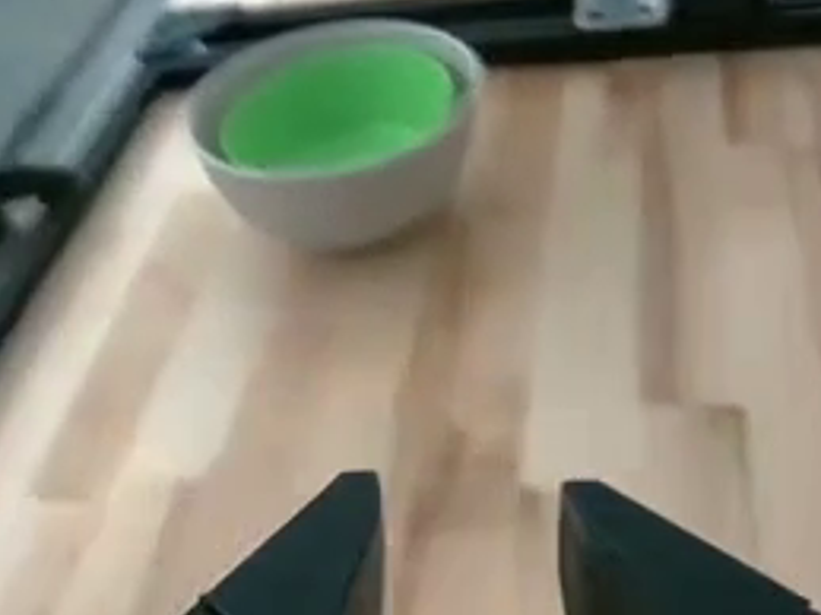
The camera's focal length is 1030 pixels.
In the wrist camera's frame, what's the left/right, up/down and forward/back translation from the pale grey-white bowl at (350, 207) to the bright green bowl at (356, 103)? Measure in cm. 0.1 cm right, then 6.9 cm up, then 8.8 cm forward
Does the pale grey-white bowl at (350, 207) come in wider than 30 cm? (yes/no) No
